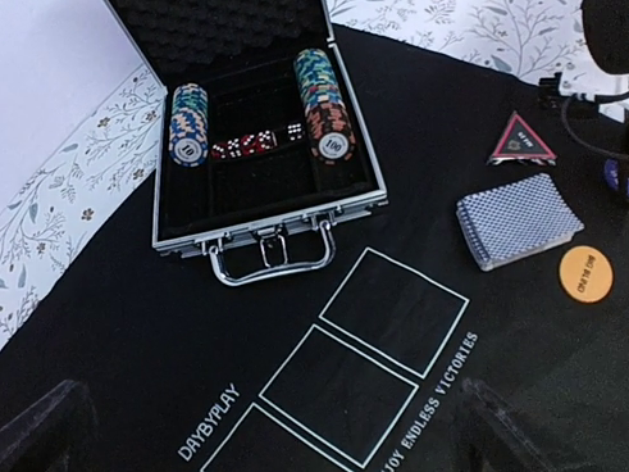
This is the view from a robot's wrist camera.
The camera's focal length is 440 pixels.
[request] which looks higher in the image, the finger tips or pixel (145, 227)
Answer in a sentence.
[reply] In the image, pixel (145, 227) appears higher than the finger tips.
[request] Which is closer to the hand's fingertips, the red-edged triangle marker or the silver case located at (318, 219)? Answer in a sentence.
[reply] The answer is the silver case.
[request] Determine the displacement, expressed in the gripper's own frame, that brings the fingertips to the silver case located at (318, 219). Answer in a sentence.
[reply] Move 3.7 cm right, 8.5 cm down and 24.4 cm forward.
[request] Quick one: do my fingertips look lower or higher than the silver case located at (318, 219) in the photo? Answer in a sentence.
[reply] The fingertips are lower in the photo.
